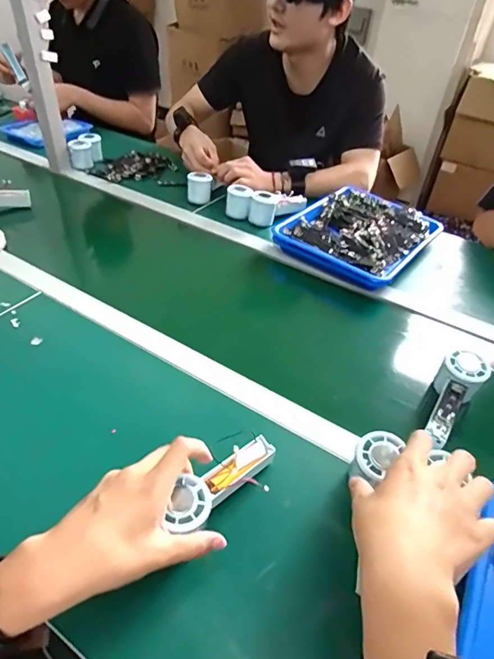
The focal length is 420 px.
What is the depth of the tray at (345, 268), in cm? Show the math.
Opposite edges: (271, 228), (414, 257)
Physical size ≈ 30.4 cm
Apparent size = √((414 − 271)² + (257 − 228)²) = 146 px
Distance = focal length × physical size ÷ apparent size = 420 × 30.4 ÷ 146 = 87.5 cm
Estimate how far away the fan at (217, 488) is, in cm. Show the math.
Opposite edges: (163, 526), (265, 438)
Physical size ≈ 13.8 cm
Apparent size = √((265 − 163)² + (526 − 438)²) = 135 px
Distance = focal length × physical size ÷ apparent size = 420 × 13.8 ÷ 135 = 42.9 cm
